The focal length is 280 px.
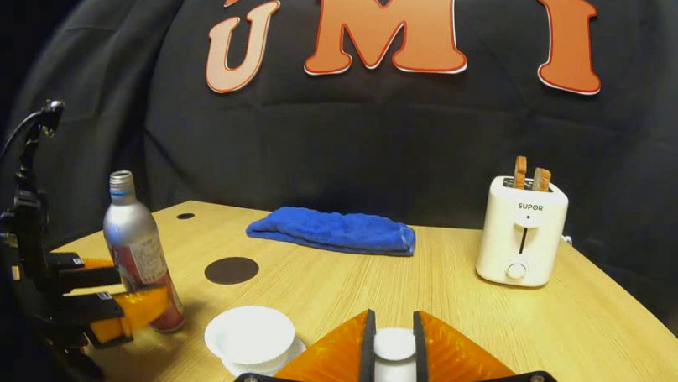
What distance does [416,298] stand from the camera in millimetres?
330

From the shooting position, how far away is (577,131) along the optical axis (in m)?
0.361

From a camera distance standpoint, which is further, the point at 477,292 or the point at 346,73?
the point at 346,73

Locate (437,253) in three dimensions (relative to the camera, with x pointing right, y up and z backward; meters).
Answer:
(0.183, -0.134, -0.469)

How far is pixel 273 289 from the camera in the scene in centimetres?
36.5

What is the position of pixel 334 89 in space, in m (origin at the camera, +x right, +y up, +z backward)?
(-0.018, 0.258, -0.569)

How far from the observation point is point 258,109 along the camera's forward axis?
65.9 cm

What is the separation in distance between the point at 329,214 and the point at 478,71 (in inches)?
19.12

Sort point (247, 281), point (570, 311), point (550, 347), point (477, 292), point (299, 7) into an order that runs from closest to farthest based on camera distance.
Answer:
point (550, 347) < point (570, 311) < point (477, 292) < point (247, 281) < point (299, 7)

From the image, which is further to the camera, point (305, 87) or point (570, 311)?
point (305, 87)

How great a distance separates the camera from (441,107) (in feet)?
1.591

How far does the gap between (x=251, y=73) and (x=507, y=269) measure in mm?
760

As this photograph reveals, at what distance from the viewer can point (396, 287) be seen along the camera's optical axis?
36.4cm

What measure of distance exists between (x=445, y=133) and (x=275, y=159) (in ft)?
1.390

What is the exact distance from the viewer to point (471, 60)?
1.384ft

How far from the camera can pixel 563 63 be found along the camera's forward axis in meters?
0.327

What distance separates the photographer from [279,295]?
0.349m

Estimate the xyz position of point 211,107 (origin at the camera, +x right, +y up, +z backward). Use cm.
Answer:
(-40.0, 28.5, -72.4)

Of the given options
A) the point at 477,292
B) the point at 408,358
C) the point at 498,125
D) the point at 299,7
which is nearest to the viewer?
the point at 408,358

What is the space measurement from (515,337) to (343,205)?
0.500m

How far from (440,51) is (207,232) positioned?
0.674m

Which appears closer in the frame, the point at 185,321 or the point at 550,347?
the point at 550,347

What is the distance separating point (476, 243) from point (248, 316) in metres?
0.463
